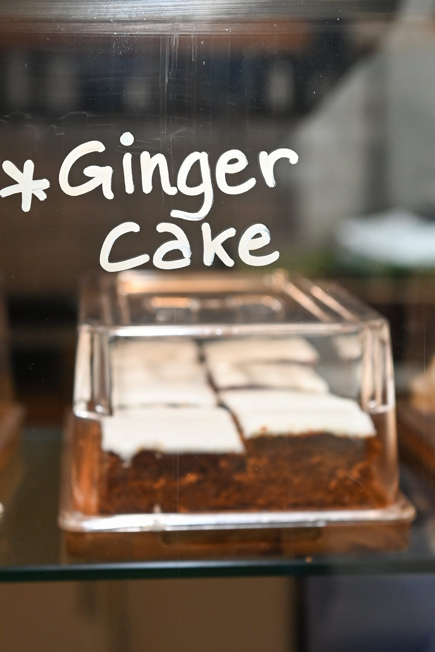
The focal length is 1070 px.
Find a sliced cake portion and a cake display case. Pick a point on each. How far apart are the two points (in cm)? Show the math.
Sliced cake portion: pixel (164, 459), depth ≈ 58.9 cm
Cake display case: pixel (231, 417), depth ≈ 60.8 cm
Gap across the image ≈ 4.3 cm
Depth gap = 60.8 − 58.9 = 1.9 cm
Distance = √(gap across the image² + depth gap²) = √(4.3² + 1.9²) = 4.7 cm
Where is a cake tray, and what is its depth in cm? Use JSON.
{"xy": [233, 528], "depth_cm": 58.4}
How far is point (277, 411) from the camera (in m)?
0.604
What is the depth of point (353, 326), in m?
0.612
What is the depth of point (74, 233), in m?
0.556
